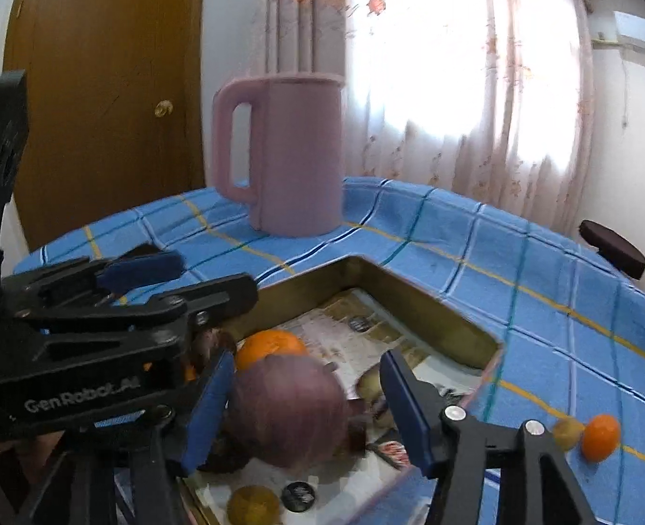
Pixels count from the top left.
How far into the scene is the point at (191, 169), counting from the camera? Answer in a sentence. The camera sees the point at (191, 169) at a depth of 94 cm.
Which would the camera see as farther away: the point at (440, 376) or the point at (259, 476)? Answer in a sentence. Of the two, the point at (440, 376) and the point at (259, 476), the farther is the point at (440, 376).
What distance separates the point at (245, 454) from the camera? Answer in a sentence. Along the camera's viewing axis, the point at (245, 454) is 12 cm out.
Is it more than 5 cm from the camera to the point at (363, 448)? Yes
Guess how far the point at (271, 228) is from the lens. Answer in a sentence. Along the camera's viewing axis, the point at (271, 228) is 38 cm out.
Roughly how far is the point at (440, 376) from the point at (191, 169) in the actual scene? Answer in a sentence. The actual distance between the point at (440, 376) and the point at (191, 169) is close to 102 cm.
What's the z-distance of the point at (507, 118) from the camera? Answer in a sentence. The point at (507, 118) sits 111 cm from the camera.
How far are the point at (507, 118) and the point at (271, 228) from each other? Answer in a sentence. Measured point to point, the point at (507, 118) and the point at (271, 228) are 141 cm apart.
